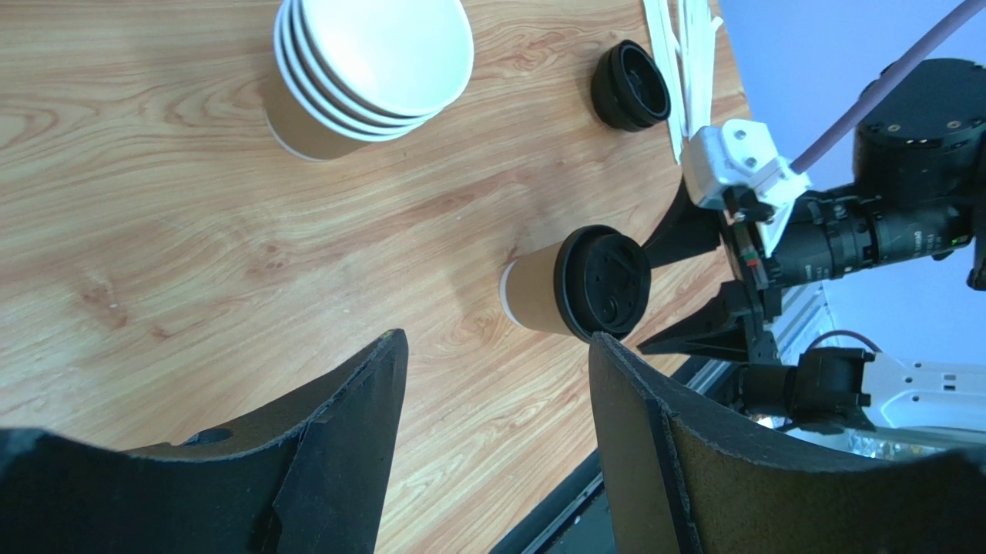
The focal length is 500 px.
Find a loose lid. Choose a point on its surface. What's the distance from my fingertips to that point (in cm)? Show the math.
Where the fingertips would meet: pixel (497, 345), depth ≈ 14.9 cm
Loose lid: pixel (631, 85), depth ≈ 51.3 cm
Forward = object depth - fingertip depth = 51.3 - 14.9 = 36.4 cm
Right of the fingertips ≈ 13.6 cm
Down from the fingertips ≈ -22.2 cm
Distance = sqrt(forward^2 + right^2 + down^2) = sqrt(36.4^2 + 13.6^2 + (-22.2)^2) = 44.8 cm
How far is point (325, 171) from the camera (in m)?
0.34
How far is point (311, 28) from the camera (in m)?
0.22
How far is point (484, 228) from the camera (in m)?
0.42
